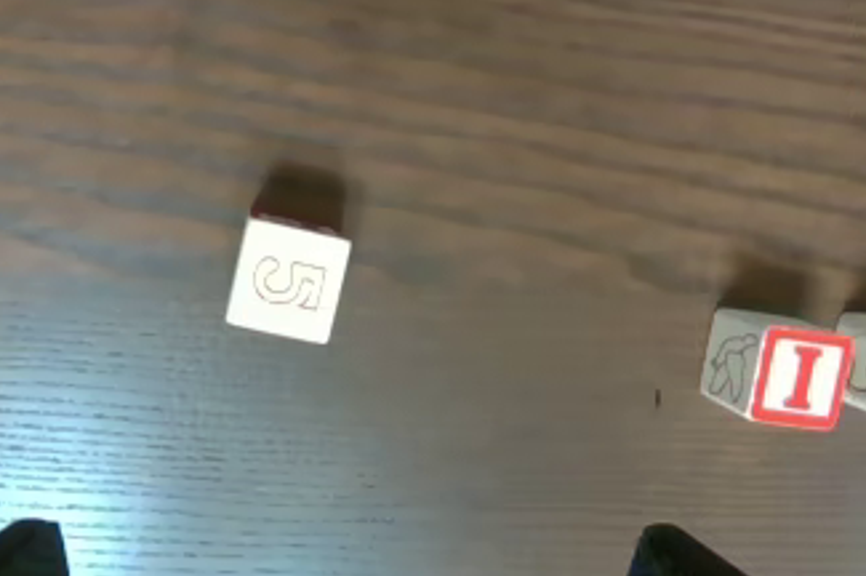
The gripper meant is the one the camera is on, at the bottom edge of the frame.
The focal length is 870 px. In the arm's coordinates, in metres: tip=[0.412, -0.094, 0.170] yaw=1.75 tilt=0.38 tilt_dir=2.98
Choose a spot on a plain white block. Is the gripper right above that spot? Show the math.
Plain white block: pixel (294, 260)
Going straight down, the gripper lands at: (267, 329)
Error right in the image ≈ 0.008 m
Error up in the image ≈ 0.019 m
Image right, in the arm's axes = (cos(yaw), sin(yaw)) = (cos(1.75), sin(1.75)) = (-0.178, 0.984)
Image up, in the arm's axes = (-sin(yaw), cos(yaw)) = (-0.984, -0.178)
Move = error right · image right + error up · image up = 0.008 · (-0.178, 0.984) + 0.019 · (-0.984, -0.178) = (-0.020, 0.004) m
Target = tip + move = (0.412, -0.094) + (-0.020, 0.004) = (0.392, -0.090) m
Distance to move = √((-0.020)² + 0.004²) = 0.02040 m
Lined up (within 0.02 m)? 0.02040 ≥ 0.02, so no
